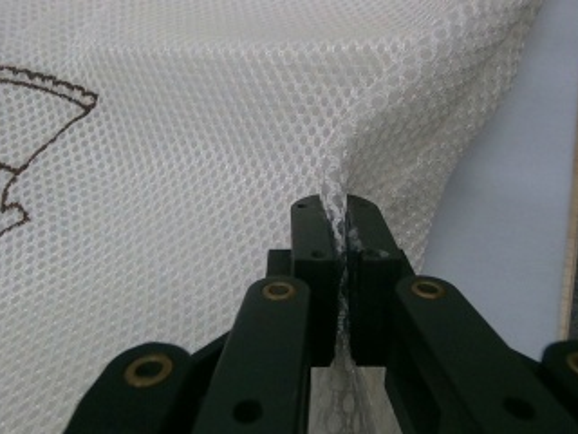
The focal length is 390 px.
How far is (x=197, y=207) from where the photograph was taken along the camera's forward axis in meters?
0.144

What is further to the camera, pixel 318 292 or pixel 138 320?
pixel 138 320

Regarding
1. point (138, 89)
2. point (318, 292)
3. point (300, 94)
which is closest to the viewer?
point (318, 292)

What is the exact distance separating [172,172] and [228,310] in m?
0.061

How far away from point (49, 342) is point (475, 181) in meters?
0.163

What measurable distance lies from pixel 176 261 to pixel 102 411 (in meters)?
0.090

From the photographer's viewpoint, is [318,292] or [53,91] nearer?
[318,292]

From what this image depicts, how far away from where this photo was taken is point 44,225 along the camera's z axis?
6.52 inches

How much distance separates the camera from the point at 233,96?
0.140 metres

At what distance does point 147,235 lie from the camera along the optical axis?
0.149 meters

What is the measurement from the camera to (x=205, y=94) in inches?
5.73

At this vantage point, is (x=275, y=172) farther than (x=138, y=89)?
No

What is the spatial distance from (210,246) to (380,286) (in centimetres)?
7.5

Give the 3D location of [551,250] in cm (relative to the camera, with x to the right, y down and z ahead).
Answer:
(8.9, 1.1, 12.8)

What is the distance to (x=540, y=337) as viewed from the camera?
0.402ft

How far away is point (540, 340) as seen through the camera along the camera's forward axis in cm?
12.2

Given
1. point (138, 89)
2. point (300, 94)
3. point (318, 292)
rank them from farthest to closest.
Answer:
point (138, 89), point (300, 94), point (318, 292)

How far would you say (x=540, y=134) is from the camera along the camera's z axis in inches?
5.47

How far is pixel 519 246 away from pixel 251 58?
0.371 ft

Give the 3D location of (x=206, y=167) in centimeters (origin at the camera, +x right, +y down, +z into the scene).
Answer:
(-3.0, -1.8, 14.7)

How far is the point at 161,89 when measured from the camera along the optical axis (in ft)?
0.509

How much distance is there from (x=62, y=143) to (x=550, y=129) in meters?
0.194

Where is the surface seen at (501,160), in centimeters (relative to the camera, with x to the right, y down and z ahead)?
(7.7, -2.1, 13.9)
